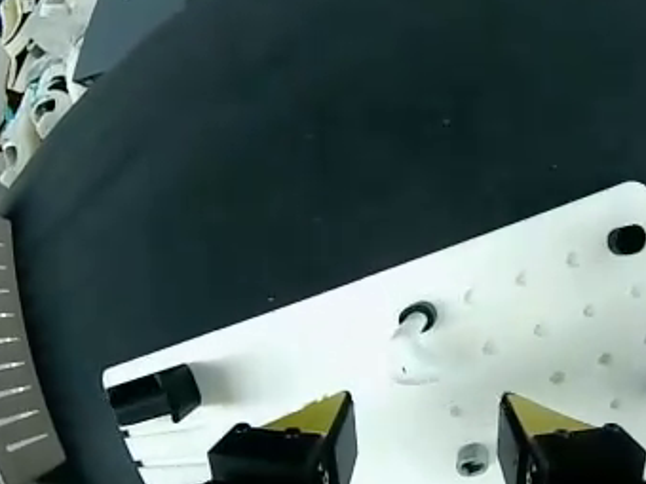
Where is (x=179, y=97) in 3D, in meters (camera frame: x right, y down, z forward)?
(-0.084, -0.079, 0.206)

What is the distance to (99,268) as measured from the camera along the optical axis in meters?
0.227

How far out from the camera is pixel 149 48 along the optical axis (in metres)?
0.223

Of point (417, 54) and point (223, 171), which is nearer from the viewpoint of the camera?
point (417, 54)

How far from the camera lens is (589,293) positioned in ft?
0.387

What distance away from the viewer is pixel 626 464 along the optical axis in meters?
0.055

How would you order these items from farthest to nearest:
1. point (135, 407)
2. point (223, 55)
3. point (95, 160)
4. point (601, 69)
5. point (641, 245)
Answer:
1. point (95, 160)
2. point (223, 55)
3. point (135, 407)
4. point (601, 69)
5. point (641, 245)

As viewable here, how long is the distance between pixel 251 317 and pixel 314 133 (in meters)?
0.086

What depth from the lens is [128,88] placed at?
22.7 centimetres

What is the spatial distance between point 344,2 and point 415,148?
86 millimetres

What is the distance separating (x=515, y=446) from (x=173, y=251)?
0.178 metres

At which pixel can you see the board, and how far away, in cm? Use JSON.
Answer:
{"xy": [572, 321], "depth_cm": 12.0}

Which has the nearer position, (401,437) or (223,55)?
(401,437)

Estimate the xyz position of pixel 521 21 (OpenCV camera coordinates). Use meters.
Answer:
(0.079, -0.097, 0.138)

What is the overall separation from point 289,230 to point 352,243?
2.9cm

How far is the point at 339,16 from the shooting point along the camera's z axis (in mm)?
171

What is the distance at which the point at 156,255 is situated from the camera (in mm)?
206

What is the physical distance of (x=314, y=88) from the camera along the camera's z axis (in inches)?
6.80
